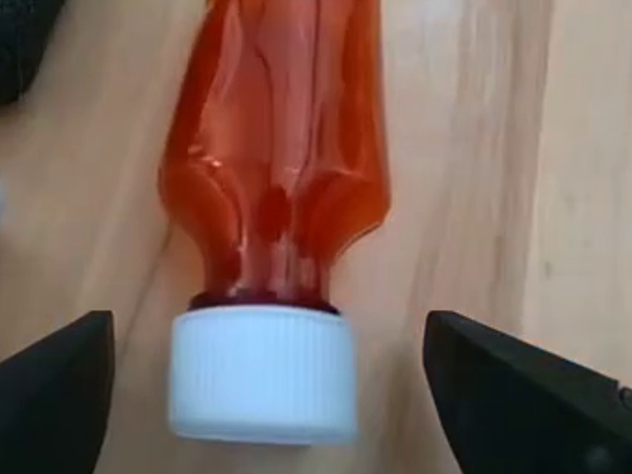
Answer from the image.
Give me the depth of the spot at pixel <292, 434>. Answer in metres. Tell me briefly.
Its depth is about 0.088 meters.
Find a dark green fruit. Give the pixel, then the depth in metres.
I don't see any dark green fruit in this image.
What distance separates the spot at pixel <406, 86> from the camera? Answer in metres. Tell me briefly.
Maybe 0.150 meters.
Find the depth of the red bottle located at <276, 173>. Answer in metres. Tell me briefly.
It's about 0.100 meters away.
